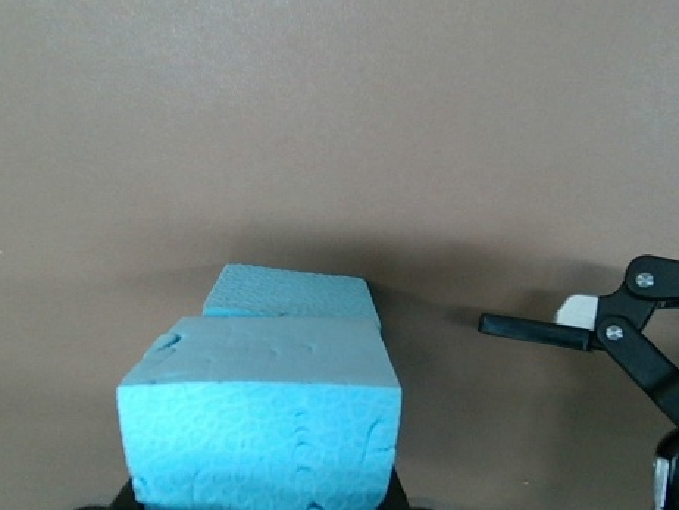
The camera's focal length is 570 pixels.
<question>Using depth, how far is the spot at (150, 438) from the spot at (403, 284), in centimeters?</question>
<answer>14.9 centimeters</answer>
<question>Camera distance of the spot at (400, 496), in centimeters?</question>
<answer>12.9 centimeters</answer>
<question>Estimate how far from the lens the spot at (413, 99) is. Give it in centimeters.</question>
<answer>22.8 centimeters</answer>
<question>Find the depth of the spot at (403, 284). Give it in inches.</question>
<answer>9.7 inches</answer>
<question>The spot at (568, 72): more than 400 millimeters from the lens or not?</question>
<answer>no</answer>
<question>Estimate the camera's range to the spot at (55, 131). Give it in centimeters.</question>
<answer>22.0 centimeters</answer>
